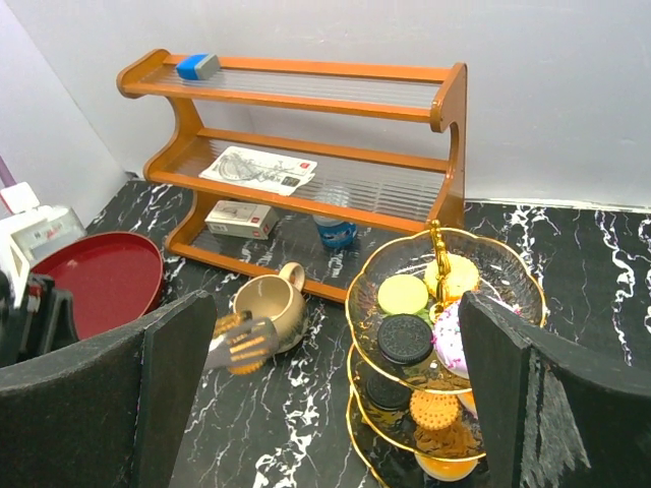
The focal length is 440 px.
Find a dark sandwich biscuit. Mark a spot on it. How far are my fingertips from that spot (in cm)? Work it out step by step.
Where the fingertips would meet: at (333, 301), depth ~ 14.9 cm
Dark sandwich biscuit: at (403, 340), depth ~ 35.4 cm
Ahead = object depth - fingertip depth = 35.4 - 14.9 = 20.5 cm
Right of the fingertips ~ 4.5 cm
Down from the fingertips ~ 5.6 cm
Total distance = sqrt(ahead**2 + right**2 + down**2) = sqrt(20.5**2 + 4.5**2 + 5.6**2) = 21.7 cm
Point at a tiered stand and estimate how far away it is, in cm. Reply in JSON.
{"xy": [504, 269], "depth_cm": 38.0}
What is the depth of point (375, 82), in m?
0.545
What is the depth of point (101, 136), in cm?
96.8
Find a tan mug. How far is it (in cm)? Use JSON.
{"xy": [269, 302], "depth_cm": 63.2}
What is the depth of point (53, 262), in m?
0.823
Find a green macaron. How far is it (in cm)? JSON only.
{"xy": [403, 295], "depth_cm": 39.0}
